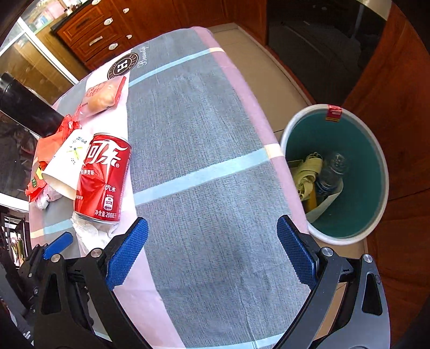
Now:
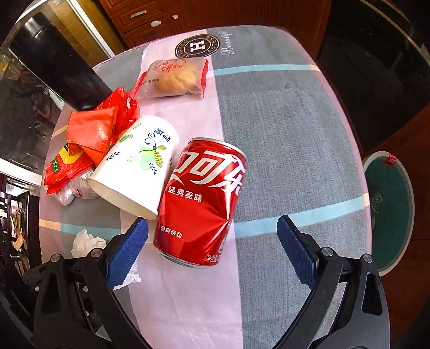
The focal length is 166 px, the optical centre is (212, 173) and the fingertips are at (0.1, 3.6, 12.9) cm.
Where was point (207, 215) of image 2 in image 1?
[94, 182]
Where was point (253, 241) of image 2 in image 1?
[147, 207]
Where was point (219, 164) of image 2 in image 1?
[99, 147]
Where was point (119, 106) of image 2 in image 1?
[65, 128]
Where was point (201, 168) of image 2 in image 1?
[92, 153]
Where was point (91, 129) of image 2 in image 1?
[51, 149]
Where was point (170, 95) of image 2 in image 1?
[98, 111]
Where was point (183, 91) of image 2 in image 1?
[104, 107]
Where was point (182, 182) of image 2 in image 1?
[85, 165]
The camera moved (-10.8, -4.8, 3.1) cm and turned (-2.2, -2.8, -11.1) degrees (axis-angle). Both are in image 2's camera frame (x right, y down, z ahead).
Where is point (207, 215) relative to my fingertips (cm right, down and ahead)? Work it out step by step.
In image 1: (94, 182)
Lens distortion: too large to triangulate
Estimated depth ≈ 11.2 cm
Right of the camera ≈ -0.4 cm
Down from the camera ≈ 3.0 cm
From the fingertips = (right, down, depth) - fingertips = (-0.4, 3.0, 11.2) - (0.1, 3.6, 12.9) = (-0.5, -0.6, -1.7) cm
If I closed now, would that point be between the fingertips? maybe
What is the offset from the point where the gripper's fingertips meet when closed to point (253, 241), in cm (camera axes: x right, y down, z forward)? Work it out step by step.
In image 1: (147, 207)
Lens distortion: too large to triangulate
Estimated depth ≈ 14.5 cm
Right of the camera ≈ 3.9 cm
Down from the camera ≈ 6.6 cm
From the fingertips = (right, down, depth) - fingertips = (3.9, 6.6, 14.5) - (0.1, 3.6, 12.9) = (3.8, 3.0, 1.6) cm
If I closed now, would that point be between the fingertips? no
